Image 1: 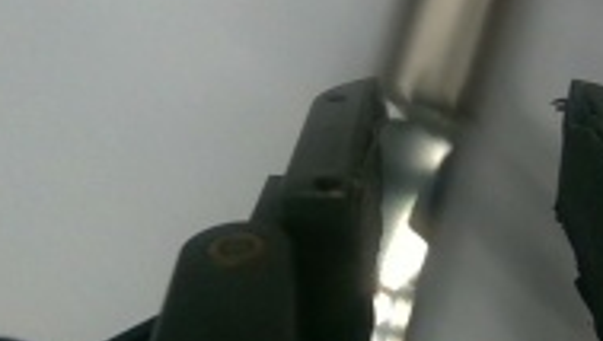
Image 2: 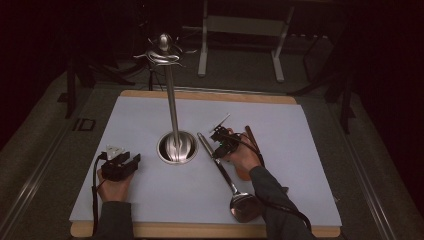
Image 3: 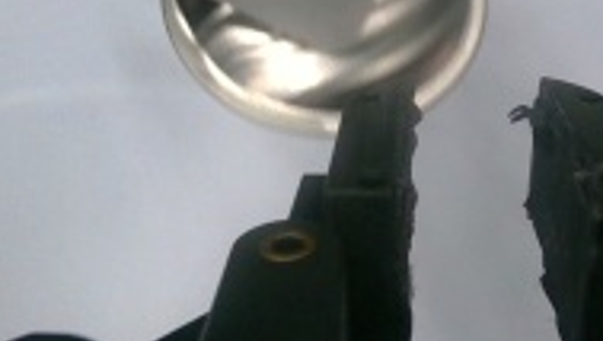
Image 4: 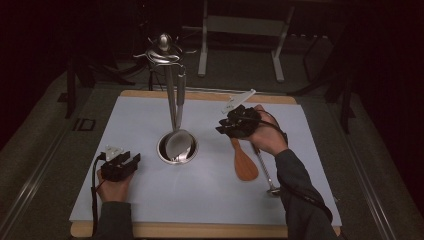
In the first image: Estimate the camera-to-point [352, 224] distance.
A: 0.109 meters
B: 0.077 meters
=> B
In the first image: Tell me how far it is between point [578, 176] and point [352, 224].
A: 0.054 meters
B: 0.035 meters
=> B
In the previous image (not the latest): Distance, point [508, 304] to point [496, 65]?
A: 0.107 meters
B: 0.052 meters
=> A
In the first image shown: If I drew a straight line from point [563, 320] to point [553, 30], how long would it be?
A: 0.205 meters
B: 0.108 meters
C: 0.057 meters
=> C
